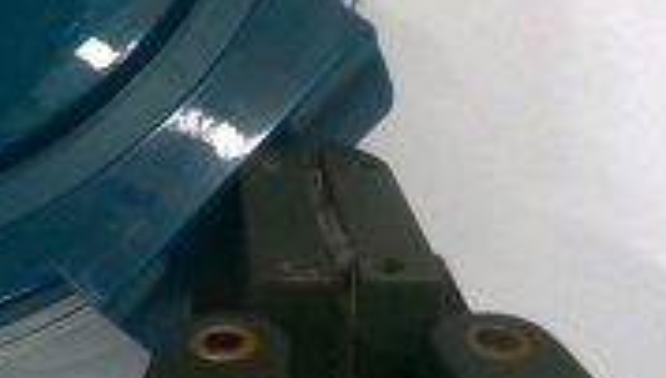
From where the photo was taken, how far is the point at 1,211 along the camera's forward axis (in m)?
0.090

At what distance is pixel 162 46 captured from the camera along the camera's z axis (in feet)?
0.326

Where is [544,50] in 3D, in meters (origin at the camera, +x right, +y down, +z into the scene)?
(0.046, -0.031, 0.184)

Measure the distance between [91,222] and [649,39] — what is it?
0.138m

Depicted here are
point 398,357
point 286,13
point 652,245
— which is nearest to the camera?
point 398,357

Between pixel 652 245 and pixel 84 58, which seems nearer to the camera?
pixel 84 58

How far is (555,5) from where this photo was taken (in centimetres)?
18.9

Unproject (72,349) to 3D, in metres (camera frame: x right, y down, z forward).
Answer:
(-0.053, 0.033, 0.162)

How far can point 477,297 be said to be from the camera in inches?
6.37

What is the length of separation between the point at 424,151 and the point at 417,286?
0.330ft

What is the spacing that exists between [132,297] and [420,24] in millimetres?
121

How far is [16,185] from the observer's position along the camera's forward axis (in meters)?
0.092

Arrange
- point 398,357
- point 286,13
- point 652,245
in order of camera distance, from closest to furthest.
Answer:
point 398,357 < point 286,13 < point 652,245

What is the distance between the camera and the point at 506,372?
68mm

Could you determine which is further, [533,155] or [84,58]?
[533,155]

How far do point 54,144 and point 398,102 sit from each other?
10.1 cm

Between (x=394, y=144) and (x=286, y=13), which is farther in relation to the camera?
(x=394, y=144)

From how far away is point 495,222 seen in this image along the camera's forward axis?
168 millimetres

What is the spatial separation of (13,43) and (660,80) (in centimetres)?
13.5

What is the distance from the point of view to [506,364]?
7.0 cm

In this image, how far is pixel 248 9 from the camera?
0.101m

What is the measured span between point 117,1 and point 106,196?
27 mm

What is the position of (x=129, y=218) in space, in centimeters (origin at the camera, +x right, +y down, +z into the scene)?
(-2.3, 0.3, 8.9)
